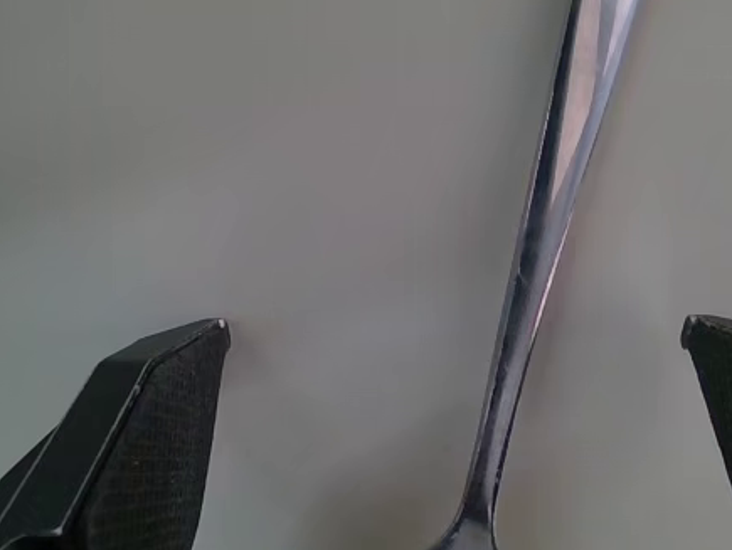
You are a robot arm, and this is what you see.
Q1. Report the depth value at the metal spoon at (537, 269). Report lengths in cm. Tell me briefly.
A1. 10.4 centimetres.

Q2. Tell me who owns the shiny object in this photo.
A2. Can't tell from the photo.

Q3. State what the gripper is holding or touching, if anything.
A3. The gripper isn't holding anything; its black fingers are open.

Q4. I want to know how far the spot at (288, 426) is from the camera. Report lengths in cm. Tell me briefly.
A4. Roughly 10.5 centimetres.

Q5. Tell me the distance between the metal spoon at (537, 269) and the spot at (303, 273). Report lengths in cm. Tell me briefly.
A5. Estimated: 3.7 centimetres.

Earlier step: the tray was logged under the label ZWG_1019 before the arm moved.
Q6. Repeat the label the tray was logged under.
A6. The tray was logged under the label ZWG_1019.

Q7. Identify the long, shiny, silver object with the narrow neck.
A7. It looks like the handle of a metal utensil, possibly a spoon.

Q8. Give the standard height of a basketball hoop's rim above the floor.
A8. A standard basketball rim is 10 feet, or about 3.05 metres, above the floor.

